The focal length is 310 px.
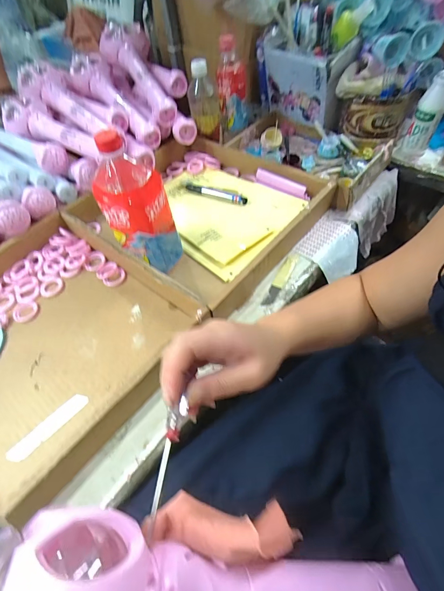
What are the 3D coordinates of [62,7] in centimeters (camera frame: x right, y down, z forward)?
(-82.7, -149.7, 161.7)

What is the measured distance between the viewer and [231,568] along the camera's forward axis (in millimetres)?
202

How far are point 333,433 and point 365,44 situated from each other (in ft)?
2.361

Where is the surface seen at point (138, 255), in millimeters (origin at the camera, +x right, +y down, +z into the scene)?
(-129, -61, 482)

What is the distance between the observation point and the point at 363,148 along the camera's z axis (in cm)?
67.3

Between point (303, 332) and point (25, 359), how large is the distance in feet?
1.270

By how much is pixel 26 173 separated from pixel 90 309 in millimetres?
316

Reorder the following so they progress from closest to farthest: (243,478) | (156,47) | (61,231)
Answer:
(243,478), (61,231), (156,47)

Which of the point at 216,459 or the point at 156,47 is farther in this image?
the point at 156,47

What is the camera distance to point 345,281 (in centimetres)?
39.2

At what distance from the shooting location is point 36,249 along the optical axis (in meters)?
0.559

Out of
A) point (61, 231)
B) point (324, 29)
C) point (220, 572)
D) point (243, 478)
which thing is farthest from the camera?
point (324, 29)

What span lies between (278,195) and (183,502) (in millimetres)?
544

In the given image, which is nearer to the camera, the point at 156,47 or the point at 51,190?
the point at 51,190

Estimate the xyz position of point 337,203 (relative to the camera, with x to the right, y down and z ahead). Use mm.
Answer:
(214, -172, 579)

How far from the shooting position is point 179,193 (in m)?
0.653

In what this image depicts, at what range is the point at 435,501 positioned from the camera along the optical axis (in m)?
0.226

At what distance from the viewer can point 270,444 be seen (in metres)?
0.387

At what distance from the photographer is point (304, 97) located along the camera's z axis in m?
0.683

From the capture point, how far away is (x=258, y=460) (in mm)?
373

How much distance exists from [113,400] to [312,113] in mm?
711

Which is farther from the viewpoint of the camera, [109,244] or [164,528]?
[109,244]

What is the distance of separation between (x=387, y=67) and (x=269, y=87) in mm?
255
